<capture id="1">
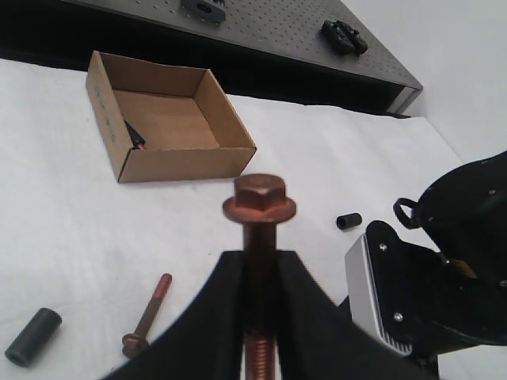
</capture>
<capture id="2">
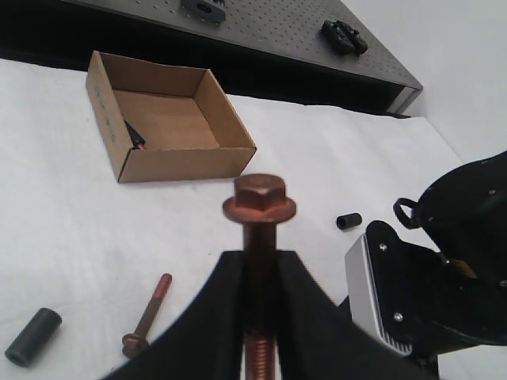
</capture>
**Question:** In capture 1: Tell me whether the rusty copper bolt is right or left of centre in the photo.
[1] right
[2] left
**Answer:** [2]

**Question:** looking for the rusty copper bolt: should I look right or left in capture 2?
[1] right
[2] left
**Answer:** [2]

